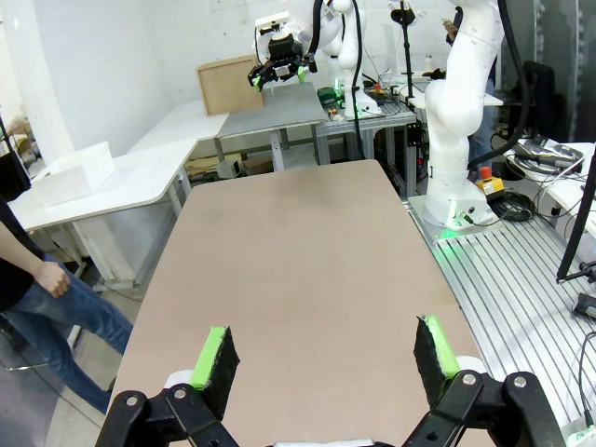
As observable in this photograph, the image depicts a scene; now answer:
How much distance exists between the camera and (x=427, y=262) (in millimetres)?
628

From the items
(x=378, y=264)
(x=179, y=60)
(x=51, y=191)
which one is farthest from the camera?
(x=179, y=60)

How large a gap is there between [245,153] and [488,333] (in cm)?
247.3

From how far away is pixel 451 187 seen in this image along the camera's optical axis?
2.813 ft

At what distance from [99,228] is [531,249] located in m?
2.17

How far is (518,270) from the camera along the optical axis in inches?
29.10

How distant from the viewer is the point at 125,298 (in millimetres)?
1974

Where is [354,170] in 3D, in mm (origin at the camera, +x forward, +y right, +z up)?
(986, 159, 180)

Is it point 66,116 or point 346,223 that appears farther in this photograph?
point 66,116

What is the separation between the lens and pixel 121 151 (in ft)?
6.93

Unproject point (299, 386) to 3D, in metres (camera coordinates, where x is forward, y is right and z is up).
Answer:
(0.455, -0.002, -0.225)

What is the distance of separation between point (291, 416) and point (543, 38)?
148.06 inches

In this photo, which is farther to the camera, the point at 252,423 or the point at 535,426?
the point at 252,423

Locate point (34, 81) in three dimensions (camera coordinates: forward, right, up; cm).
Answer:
(126.5, -141.3, 79.7)

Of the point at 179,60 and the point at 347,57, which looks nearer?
the point at 347,57

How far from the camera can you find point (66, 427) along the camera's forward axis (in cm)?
122.5

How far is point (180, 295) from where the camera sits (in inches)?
25.50

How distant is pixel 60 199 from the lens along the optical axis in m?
1.18

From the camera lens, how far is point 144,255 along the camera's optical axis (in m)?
2.27

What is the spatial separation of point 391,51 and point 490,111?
1214 mm

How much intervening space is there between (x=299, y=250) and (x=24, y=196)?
5.592 ft

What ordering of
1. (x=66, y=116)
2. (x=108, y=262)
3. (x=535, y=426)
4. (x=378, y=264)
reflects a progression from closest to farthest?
(x=535, y=426), (x=378, y=264), (x=66, y=116), (x=108, y=262)

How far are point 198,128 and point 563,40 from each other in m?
3.28
